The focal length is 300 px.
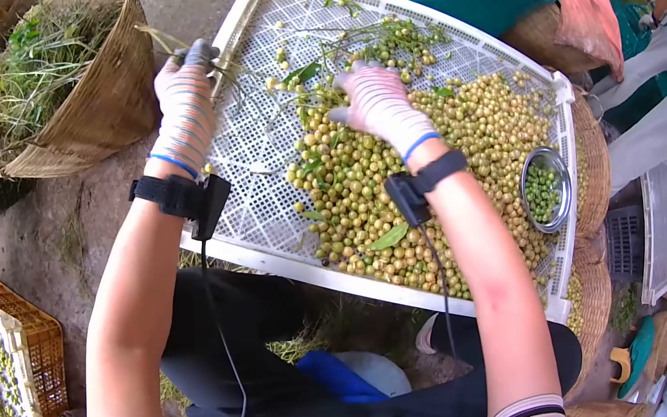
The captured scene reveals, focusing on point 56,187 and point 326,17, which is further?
point 56,187

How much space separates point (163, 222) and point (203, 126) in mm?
101

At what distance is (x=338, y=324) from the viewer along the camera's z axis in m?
0.674

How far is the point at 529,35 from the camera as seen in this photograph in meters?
0.764

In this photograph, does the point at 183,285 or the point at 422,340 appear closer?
the point at 183,285

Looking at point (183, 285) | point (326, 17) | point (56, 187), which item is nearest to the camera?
point (183, 285)

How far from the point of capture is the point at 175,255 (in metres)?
0.247

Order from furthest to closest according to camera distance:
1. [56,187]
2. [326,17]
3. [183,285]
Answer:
[56,187], [326,17], [183,285]

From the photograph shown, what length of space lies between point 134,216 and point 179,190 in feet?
0.158

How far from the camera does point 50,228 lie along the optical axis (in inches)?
25.44

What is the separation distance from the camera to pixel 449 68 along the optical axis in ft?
1.792

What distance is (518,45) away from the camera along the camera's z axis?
2.792 ft

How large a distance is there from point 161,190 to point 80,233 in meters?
0.795

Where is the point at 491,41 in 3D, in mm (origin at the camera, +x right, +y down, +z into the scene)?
(392, -400, 548)

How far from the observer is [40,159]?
1.182ft

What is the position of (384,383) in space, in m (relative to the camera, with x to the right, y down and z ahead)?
(0.117, 0.365, 0.536)

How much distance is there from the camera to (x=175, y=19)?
2.666ft

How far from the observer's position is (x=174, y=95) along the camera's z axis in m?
0.238

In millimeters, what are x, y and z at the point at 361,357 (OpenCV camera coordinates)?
(63, 298, 539)

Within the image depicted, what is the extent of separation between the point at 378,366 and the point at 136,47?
865 millimetres

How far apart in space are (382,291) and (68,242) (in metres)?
0.935

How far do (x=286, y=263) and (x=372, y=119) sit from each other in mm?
226

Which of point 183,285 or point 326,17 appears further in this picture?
point 326,17
